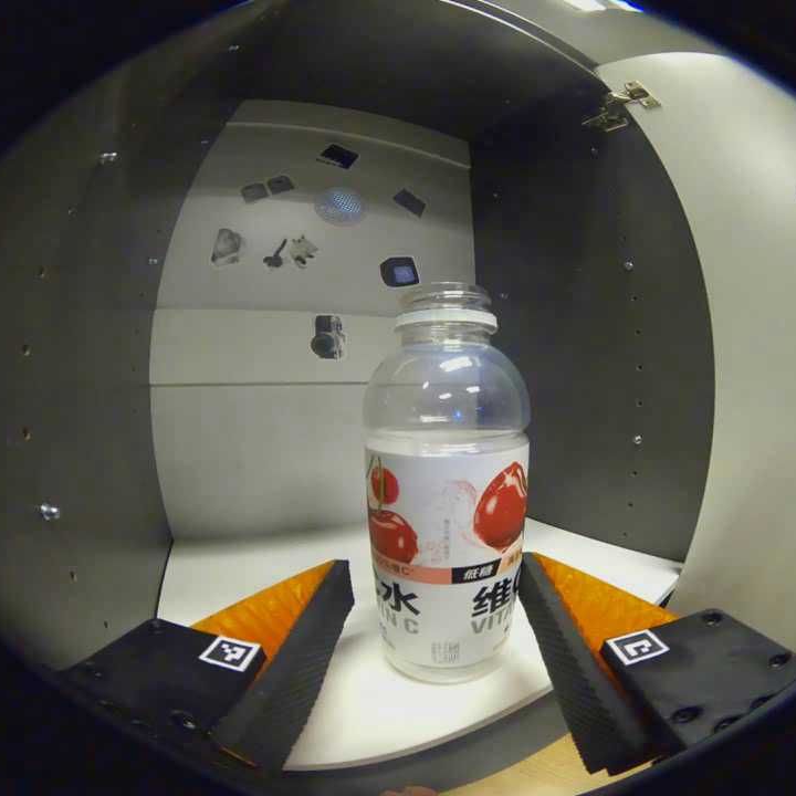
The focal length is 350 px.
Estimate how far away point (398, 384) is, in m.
0.118
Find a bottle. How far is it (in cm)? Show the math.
Pixel: (448, 399)
Opposite edges: (366, 482), (526, 482)
Span in pixels = 526 − 366 = 160 px
Physical span ≈ 5.4 cm
Distance from the camera = focal length × physical span / span in pixels = 350 × 5.4 / 160 = 11.8 cm
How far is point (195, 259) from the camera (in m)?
0.262
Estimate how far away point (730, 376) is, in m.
0.170
